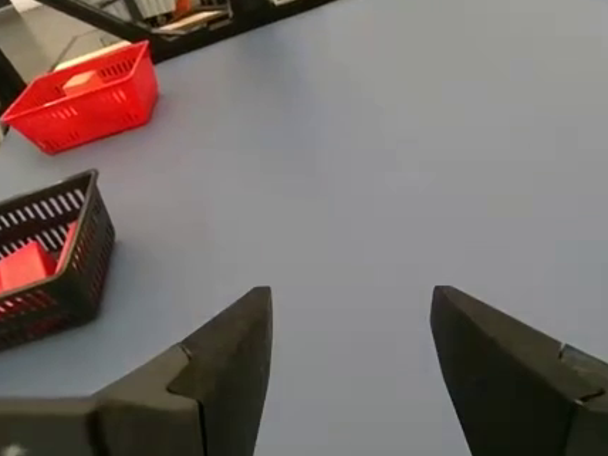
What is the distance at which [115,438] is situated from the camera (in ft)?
0.12

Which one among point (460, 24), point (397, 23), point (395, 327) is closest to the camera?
point (395, 327)

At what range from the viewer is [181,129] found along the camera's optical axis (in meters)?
0.46

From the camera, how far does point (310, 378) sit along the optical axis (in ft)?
0.73

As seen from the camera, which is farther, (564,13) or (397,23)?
(397,23)

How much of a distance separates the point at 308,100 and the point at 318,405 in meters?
0.30

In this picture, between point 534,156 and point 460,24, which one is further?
point 460,24

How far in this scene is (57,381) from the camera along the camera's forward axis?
26.7 centimetres

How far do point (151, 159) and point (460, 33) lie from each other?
32.6 centimetres

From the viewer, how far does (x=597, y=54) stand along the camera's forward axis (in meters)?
0.35

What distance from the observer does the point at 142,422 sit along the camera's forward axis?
4.2 cm

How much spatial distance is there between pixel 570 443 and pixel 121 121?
50.6 cm

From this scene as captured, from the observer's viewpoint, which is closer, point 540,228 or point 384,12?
point 540,228

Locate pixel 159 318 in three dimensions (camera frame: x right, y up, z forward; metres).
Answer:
(-0.088, -0.056, 0.280)

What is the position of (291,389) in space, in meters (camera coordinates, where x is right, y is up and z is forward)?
(-0.006, -0.078, 0.221)

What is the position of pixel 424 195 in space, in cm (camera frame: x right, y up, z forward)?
(7.7, 2.1, 29.4)

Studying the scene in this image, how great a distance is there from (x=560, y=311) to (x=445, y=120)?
0.601ft

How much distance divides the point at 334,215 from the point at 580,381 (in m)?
0.25

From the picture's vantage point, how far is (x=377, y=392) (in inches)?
8.19

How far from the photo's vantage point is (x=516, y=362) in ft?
0.23

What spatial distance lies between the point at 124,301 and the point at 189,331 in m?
0.06

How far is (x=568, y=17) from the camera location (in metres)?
0.41

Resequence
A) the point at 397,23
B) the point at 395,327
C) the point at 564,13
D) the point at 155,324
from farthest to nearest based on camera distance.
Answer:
the point at 397,23, the point at 564,13, the point at 155,324, the point at 395,327
